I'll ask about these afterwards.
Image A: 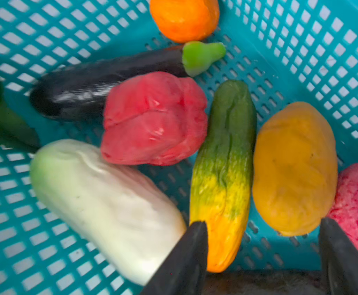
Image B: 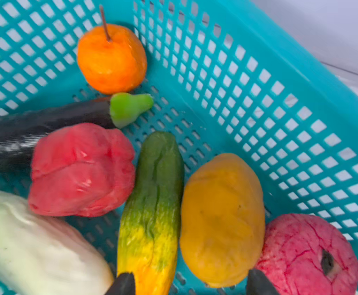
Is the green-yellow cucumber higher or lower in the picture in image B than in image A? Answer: lower
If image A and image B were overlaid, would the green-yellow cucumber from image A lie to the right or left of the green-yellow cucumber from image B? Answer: right
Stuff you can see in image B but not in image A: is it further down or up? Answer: up
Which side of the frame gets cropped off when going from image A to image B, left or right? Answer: left
